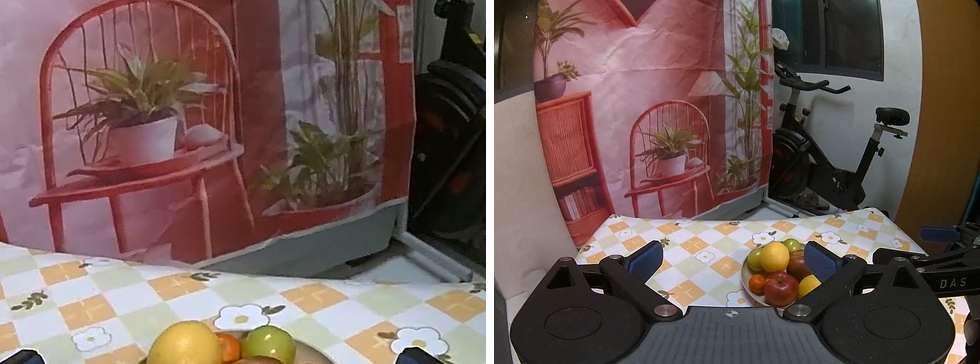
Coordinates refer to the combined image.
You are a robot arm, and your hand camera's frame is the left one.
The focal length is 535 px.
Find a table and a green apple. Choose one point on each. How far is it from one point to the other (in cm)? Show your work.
Table: at (474, 322), depth ~ 48.8 cm
Green apple: at (268, 345), depth ~ 43.2 cm
Gap across the image ~ 21.5 cm
Depth gap = 48.8 - 43.2 = 5.6 cm
Total distance = sqrt(gap across the image**2 + depth gap**2) = sqrt(21.5**2 + 5.6**2) = 22.2 cm
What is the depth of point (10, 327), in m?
0.560
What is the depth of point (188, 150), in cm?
109.6
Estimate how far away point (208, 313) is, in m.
0.560
